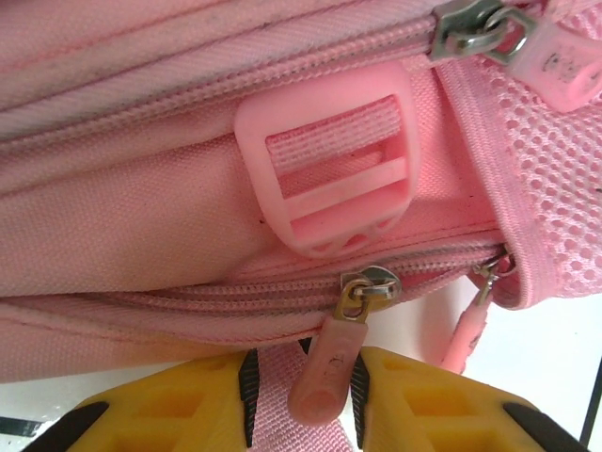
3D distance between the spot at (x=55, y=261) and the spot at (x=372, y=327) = 3.0 in.
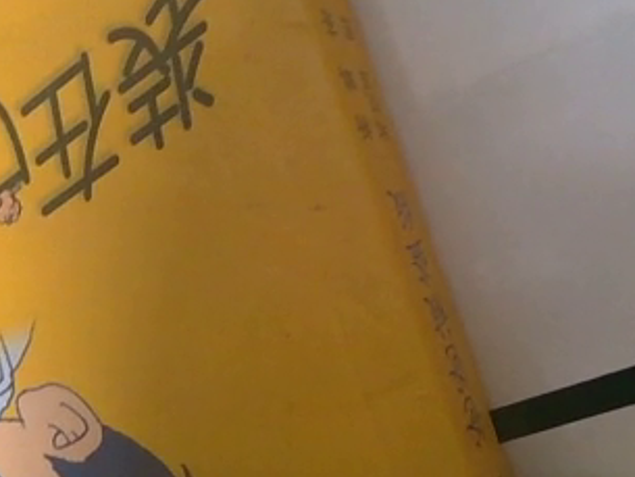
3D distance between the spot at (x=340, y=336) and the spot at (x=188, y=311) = 0.7 in.
